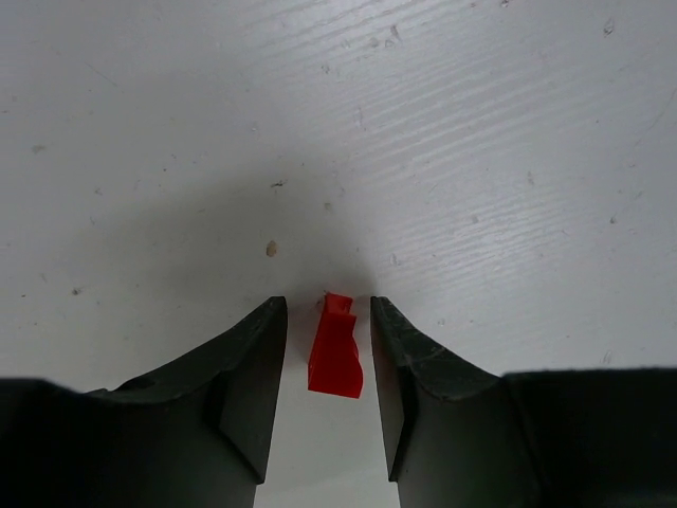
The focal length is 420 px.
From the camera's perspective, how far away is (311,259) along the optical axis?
14.7cm

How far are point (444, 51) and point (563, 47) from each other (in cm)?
3.8

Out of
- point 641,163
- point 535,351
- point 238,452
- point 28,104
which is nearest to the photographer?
point 238,452

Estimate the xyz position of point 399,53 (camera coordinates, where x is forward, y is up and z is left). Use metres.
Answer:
(0.127, 0.064, -0.018)

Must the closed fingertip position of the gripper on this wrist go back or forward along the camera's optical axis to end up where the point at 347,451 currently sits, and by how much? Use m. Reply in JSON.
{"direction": "forward", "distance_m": 0.026}

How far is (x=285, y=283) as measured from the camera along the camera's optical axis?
0.488ft

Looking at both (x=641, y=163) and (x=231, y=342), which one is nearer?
(x=231, y=342)

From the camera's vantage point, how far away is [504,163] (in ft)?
0.46

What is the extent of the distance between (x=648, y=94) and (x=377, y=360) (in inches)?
4.95

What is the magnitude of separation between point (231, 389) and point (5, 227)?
0.11 meters

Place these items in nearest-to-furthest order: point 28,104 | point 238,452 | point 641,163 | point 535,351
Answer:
point 238,452, point 28,104, point 641,163, point 535,351

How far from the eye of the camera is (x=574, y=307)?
0.16m

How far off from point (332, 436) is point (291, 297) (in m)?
0.07

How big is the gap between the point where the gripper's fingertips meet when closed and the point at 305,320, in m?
0.01

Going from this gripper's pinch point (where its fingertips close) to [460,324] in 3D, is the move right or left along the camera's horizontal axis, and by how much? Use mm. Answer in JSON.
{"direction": "right", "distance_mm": 52}

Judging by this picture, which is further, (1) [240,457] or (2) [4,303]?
(2) [4,303]

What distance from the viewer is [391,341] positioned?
99mm

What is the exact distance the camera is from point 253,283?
0.15 metres

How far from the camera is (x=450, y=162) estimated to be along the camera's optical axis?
139 millimetres

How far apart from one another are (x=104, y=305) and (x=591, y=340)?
0.617ft

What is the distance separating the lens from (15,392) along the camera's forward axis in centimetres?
3.3

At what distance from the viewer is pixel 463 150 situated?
13.8 centimetres

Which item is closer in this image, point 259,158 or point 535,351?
point 259,158

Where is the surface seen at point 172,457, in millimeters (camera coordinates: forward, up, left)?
(57, -28, 23)

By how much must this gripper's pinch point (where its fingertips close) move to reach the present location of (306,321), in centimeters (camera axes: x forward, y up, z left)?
(0.5, -0.7, 0.7)

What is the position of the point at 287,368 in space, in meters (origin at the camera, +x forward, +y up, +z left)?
(0.160, -0.042, 0.021)

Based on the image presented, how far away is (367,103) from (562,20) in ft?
0.21
